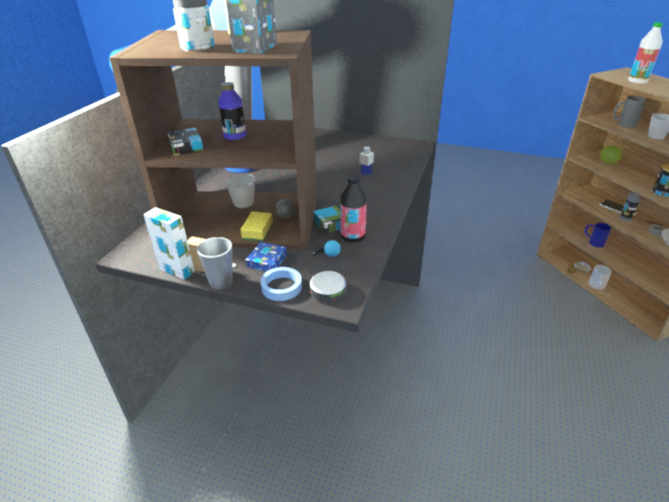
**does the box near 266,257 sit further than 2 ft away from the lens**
Yep

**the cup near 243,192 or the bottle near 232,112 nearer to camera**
The bottle

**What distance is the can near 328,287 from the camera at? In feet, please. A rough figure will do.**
About 4 ft

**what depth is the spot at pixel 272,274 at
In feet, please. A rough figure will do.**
About 4 ft

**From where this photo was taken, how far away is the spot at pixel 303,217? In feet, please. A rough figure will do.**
About 4 ft

